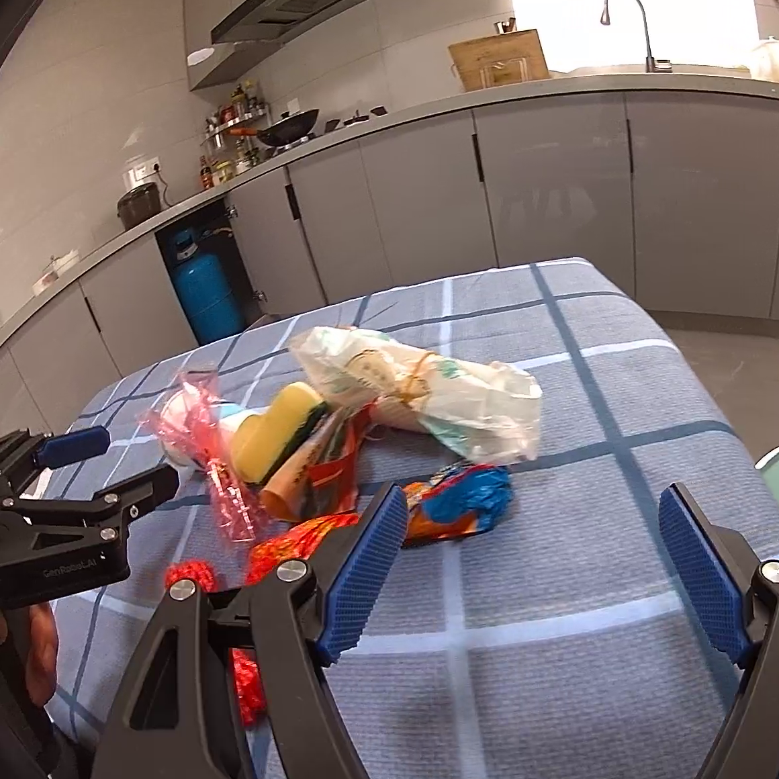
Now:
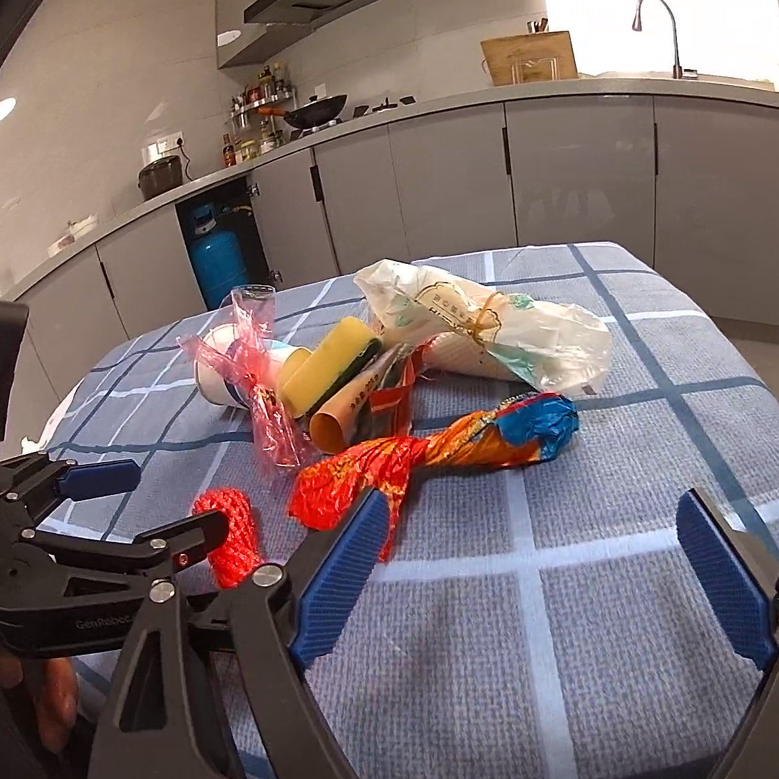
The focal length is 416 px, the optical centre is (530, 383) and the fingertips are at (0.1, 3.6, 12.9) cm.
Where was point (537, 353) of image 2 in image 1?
[466, 424]
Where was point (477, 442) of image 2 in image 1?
[411, 519]
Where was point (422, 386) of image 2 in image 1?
[368, 447]
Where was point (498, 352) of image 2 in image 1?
[429, 422]
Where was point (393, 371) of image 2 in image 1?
[335, 439]
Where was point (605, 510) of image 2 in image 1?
[536, 587]
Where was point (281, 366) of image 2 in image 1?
[233, 435]
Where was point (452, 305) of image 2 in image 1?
[381, 374]
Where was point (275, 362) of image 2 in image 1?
[226, 432]
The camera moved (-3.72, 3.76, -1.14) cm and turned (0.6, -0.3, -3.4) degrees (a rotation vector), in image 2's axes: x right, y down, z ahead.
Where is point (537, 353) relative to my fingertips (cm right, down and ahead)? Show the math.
Match in image 1: (466, 424)
Lens distortion: small
Corrected for the turn = (466, 424) rotated by (-0.6, 0.3, 3.4) degrees = (466, 425)
Disparity in y = 425 - 353 = 72 px
Pixels from centre = 425 - 383 = 42 px
Depth = (focal length × move down - pixels from centre × move ahead) / disparity = (416 × 3.76 - 42 × (-1.14)) / 72 = (1564.16 - (-47.88)) / 72 = 1612.04 / 72 = 22.4 cm
Right of the camera = (x - centre x) × depth / focal length = (537 - 530) × 22.4 / 416 = 0.4 cm
Down from the camera = (y - centre y) × depth / focal length = (353 - 383) × 22.4 / 416 = -1.6 cm
From the fingertips = (right, down, depth) - fingertips = (0.4, -1.6, 22.4) - (0.1, 3.6, 12.9) = (0.3, -5.2, 9.5) cm
Would closing now pinch that exact spot? no
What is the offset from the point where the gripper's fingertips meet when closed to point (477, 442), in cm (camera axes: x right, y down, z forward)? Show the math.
Match in image 1: (411, 519)
Lens distortion: too large to triangulate
Depth by eye ≈ 20.2 cm
Right of the camera = (x - centre x) × depth / focal length = (477 - 530) × 20.2 / 416 = -2.6 cm
Down from the camera = (y - centre y) × depth / focal length = (442 - 383) × 20.2 / 416 = 2.9 cm
From the fingertips = (right, down, depth) - fingertips = (-2.6, 2.9, 20.2) - (0.1, 3.6, 12.9) = (-2.7, -0.7, 7.3) cm
Would closing now pinch that exact spot? no
